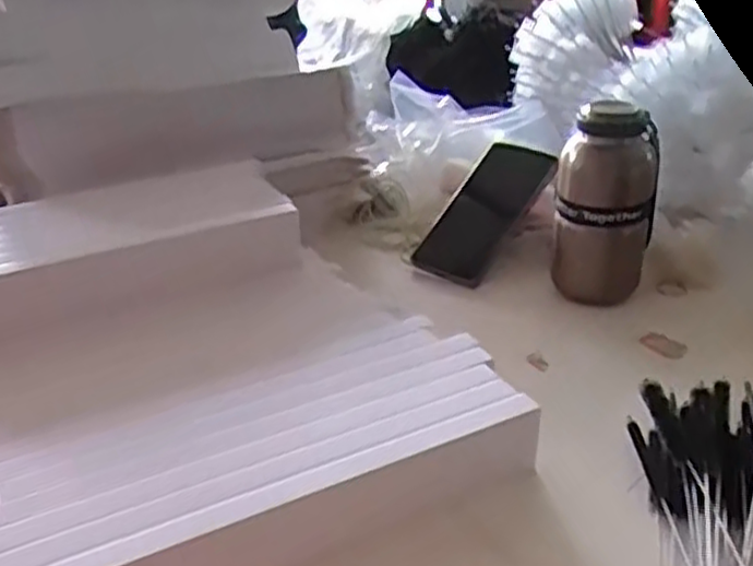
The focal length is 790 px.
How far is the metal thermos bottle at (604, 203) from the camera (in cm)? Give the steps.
Opposite edges: (616, 100), (595, 306)
True size ≈ 17.4 cm
Size in pixels = √((616 − 595)² + (306 − 100)²) = 207 px
Depth = focal length × true size ÷ size in pixels = 790 × 17.4 ÷ 207 = 66.4 cm
